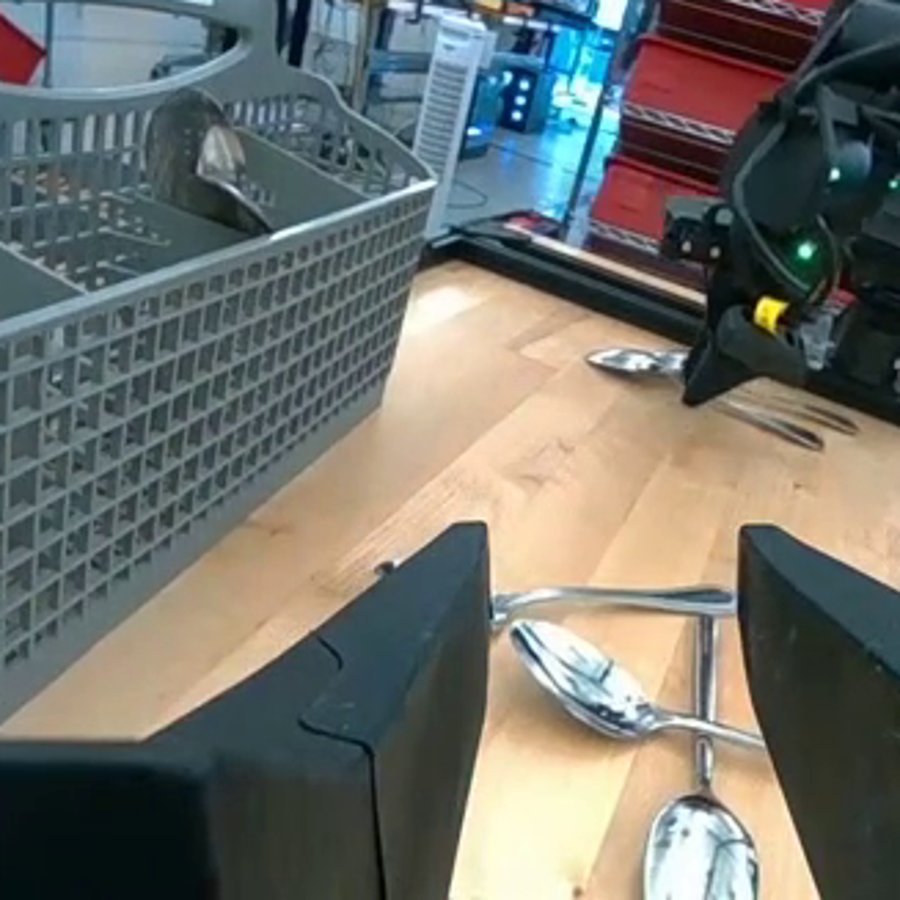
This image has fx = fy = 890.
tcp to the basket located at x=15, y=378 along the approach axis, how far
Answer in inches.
4.6
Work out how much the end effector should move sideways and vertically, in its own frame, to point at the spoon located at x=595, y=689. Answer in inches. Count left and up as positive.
-0.4, -6.1
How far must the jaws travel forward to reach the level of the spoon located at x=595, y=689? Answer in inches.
7.1
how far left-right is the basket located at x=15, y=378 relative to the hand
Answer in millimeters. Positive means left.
143
